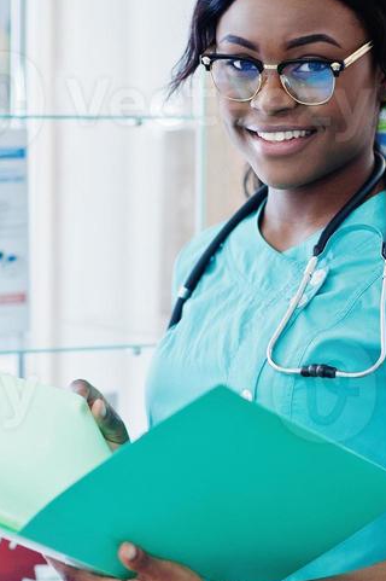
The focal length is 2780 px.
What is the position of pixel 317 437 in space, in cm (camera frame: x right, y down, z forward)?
(10, 12, 226)

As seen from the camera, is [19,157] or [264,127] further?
[19,157]

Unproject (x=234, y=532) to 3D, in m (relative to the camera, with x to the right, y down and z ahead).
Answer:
(0.04, 0.22, 2.50)

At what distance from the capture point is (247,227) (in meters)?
3.27

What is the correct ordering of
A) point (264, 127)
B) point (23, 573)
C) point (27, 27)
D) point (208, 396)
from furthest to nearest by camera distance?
point (27, 27), point (23, 573), point (264, 127), point (208, 396)

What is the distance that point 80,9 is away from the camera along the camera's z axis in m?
4.77

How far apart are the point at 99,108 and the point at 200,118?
6.4 inches

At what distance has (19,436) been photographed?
105 inches

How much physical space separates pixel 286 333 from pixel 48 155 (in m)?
1.94

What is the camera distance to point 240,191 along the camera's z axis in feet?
14.2

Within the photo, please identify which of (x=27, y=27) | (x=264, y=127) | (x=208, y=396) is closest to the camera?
(x=208, y=396)

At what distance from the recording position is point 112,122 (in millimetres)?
4590

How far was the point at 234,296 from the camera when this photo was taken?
314 centimetres

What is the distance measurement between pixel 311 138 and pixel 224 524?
562mm

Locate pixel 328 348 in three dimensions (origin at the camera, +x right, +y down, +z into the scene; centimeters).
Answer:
(14, 6, 283)

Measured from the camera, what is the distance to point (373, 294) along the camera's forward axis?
2.84 m

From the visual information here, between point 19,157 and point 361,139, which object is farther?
point 19,157

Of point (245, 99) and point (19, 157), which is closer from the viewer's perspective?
point (245, 99)

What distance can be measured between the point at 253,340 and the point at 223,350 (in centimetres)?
7

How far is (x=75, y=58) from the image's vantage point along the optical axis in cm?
477

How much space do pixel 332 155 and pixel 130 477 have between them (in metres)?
0.73

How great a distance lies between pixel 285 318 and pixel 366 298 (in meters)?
0.10

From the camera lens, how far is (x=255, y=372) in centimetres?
291
